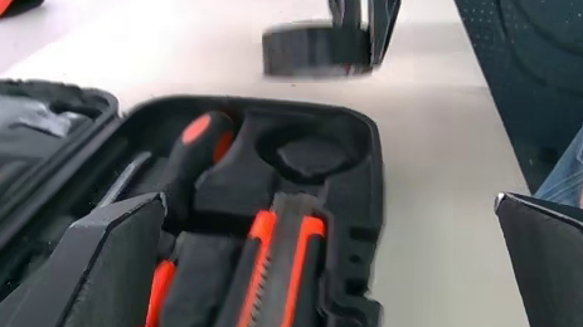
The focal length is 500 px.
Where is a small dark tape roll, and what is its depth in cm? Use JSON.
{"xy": [310, 50], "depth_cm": 22.2}
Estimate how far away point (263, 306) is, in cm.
16.9
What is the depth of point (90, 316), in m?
0.066
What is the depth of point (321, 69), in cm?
22.4
